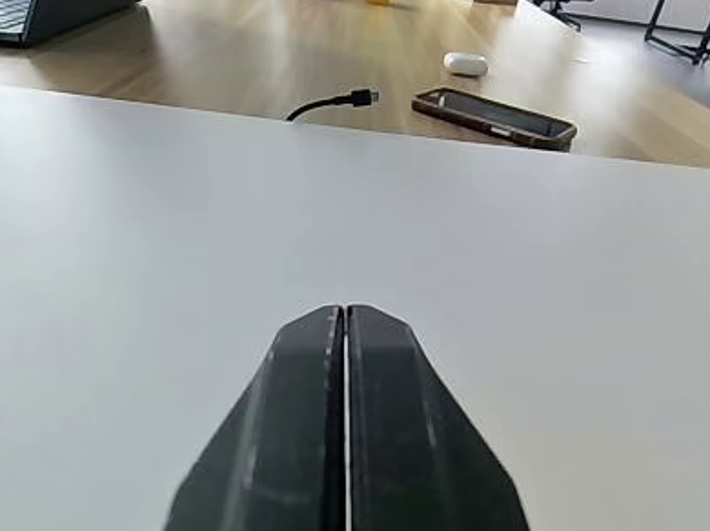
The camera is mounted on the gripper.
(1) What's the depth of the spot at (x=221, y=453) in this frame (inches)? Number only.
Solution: 2.5
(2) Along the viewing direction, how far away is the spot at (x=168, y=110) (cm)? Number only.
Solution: 42.7
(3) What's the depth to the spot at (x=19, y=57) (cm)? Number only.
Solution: 51.8
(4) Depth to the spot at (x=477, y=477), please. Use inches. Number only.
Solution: 2.5
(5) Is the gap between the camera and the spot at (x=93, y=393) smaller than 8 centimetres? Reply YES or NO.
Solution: NO.
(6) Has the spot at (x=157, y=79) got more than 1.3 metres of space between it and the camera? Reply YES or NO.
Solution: NO.
